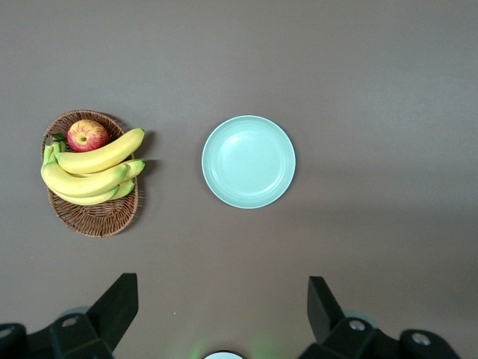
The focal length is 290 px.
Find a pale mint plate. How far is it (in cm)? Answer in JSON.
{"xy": [248, 152], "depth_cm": 63.1}
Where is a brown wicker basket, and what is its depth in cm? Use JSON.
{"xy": [103, 220], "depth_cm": 66.7}
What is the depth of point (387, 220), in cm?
64.8
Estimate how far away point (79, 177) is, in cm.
56.8
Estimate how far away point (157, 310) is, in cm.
71.6
